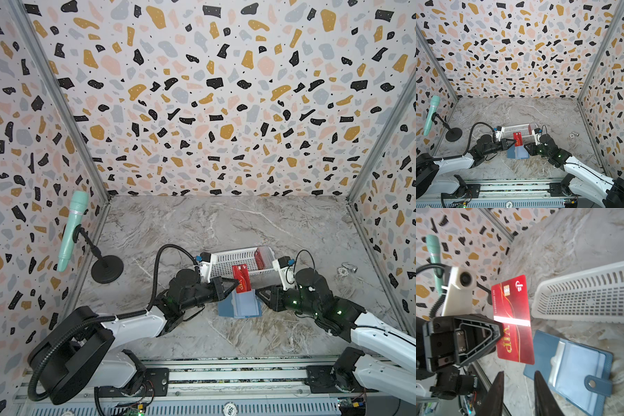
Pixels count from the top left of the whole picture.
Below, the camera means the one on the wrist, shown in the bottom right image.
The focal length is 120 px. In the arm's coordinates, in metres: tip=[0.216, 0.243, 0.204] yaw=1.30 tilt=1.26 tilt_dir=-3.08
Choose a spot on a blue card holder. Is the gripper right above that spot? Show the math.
Blue card holder: pixel (571, 369)
Going straight down, the gripper lands at: (588, 390)
Gap right in the image: about -0.031 m
Gap up in the image: about 0.037 m
Image right, in the arm's axes = (cos(yaw), sin(yaw)) = (cos(1.30), sin(1.30)) = (0.267, 0.964)
Image up, in the arm's axes = (-sin(yaw), cos(yaw)) = (-0.964, 0.267)
Move = gap right * image right + gap up * image up = -0.031 * (0.267, 0.964) + 0.037 * (-0.964, 0.267) = (-0.044, -0.020) m
New position = tip + move = (0.216, 0.243) + (-0.044, -0.020) = (0.172, 0.223) m
Distance to move = sqrt((-0.044)^2 + (-0.020)^2) = 0.048 m
Lined up (within 0.02 m)? 0.048 >= 0.02, so no
